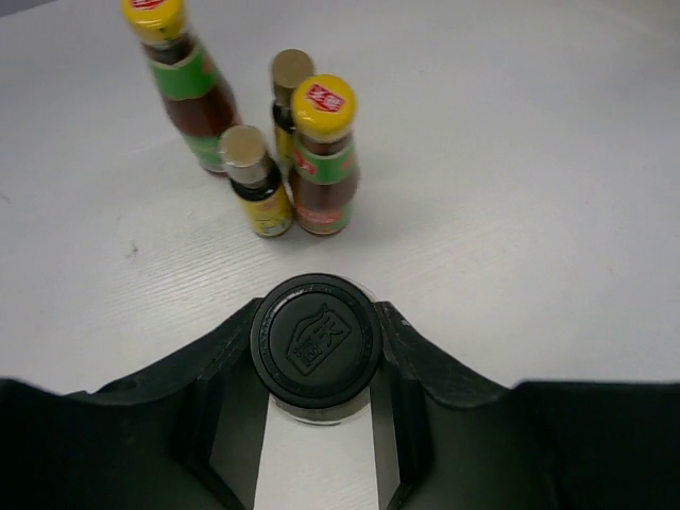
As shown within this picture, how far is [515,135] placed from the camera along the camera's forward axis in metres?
0.418

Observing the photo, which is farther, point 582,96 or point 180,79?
point 582,96

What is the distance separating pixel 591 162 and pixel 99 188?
0.484 m

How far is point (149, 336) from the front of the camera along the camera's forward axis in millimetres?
365

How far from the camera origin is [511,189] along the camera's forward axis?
0.406 metres

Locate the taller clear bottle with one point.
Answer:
[316, 338]

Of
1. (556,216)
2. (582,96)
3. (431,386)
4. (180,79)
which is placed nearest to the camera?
(431,386)

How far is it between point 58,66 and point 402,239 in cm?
38.3

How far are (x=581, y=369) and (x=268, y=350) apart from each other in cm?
37.5

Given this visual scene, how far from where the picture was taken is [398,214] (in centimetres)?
39.7

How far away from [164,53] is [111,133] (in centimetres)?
20.2

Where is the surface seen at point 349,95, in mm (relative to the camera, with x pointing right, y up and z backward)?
(7, 86, -212)

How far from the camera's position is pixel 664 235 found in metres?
0.404

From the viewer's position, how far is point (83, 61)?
1.358 feet

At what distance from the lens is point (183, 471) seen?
0.061 meters

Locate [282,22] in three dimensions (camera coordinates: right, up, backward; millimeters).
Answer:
(-56, 251, -432)

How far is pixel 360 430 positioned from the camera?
0.357 metres

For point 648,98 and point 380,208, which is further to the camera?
point 648,98
